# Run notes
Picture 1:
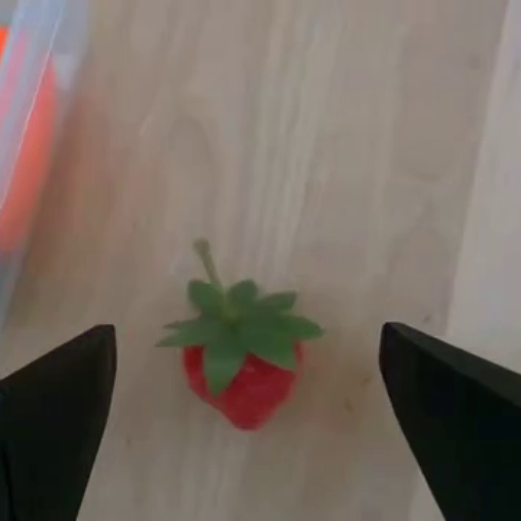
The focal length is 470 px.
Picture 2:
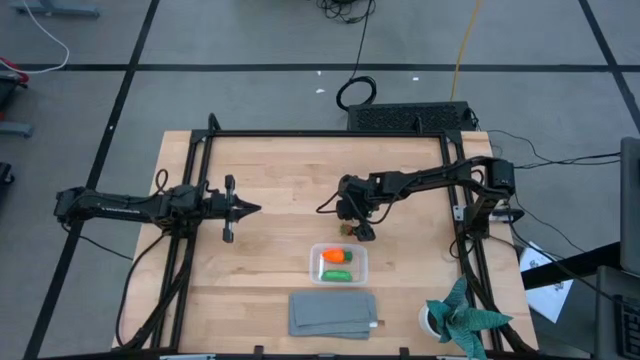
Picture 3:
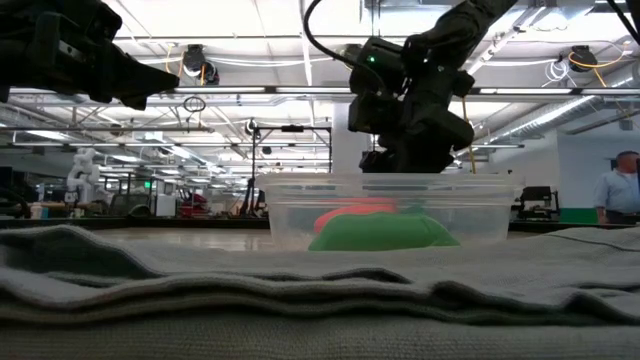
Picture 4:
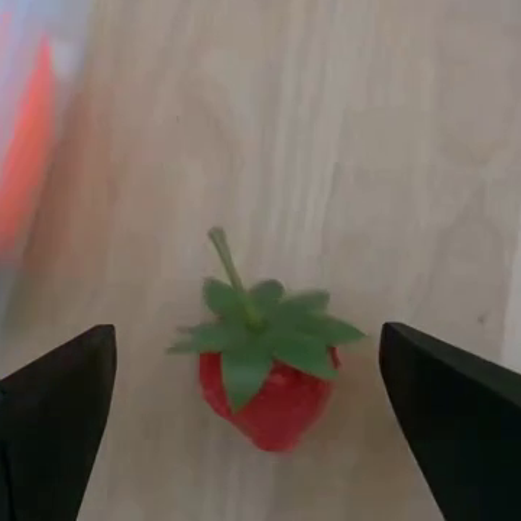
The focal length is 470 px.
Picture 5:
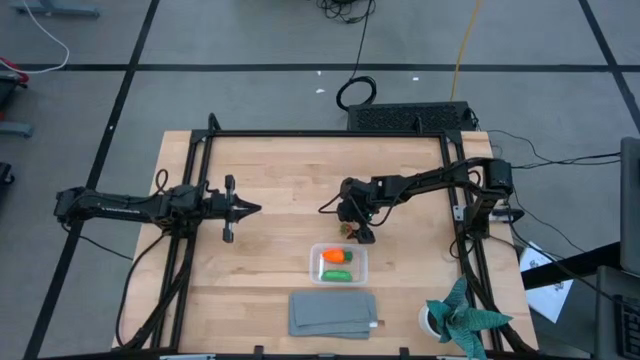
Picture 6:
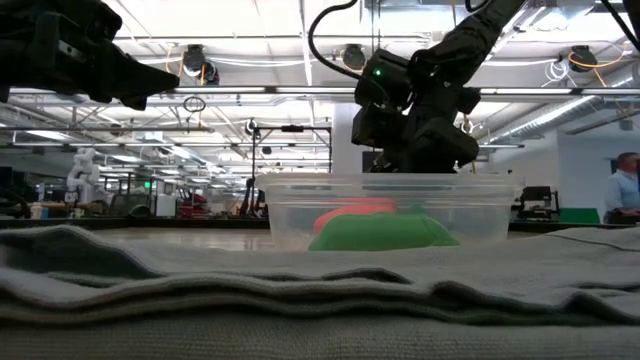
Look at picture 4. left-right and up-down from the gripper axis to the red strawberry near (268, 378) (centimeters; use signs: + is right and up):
0.3, 0.0
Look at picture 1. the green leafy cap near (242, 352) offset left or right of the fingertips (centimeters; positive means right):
-0.1
